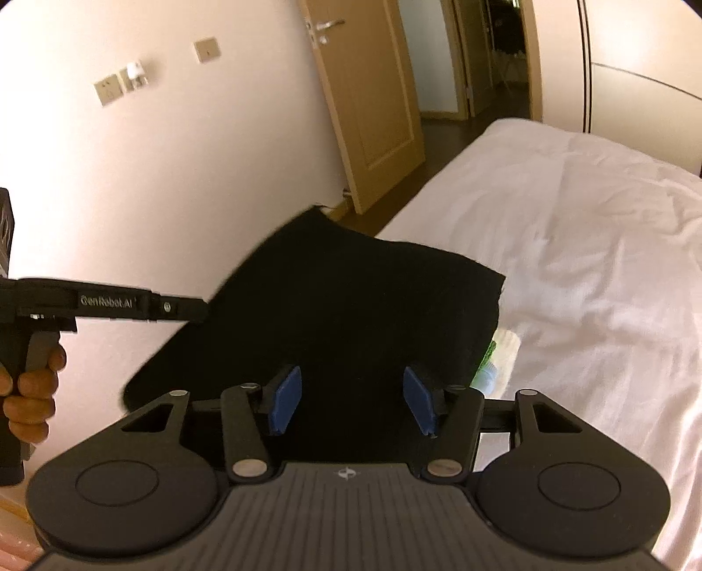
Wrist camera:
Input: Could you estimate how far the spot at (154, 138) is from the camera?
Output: 82.9 centimetres
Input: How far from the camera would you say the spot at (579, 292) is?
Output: 34.1 centimetres
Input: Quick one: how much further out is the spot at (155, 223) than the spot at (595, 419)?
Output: 70.1 centimetres
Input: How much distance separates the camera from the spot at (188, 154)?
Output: 95.1 centimetres
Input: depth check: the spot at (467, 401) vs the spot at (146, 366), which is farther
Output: the spot at (146, 366)
